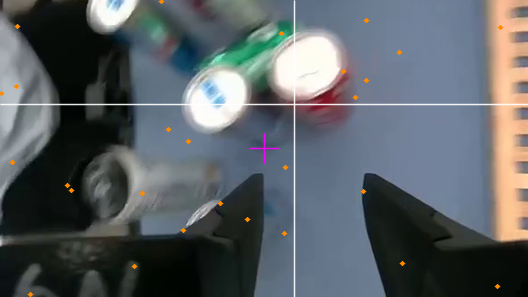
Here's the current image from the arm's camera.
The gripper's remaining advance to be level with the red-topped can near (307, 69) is 0.116 m.
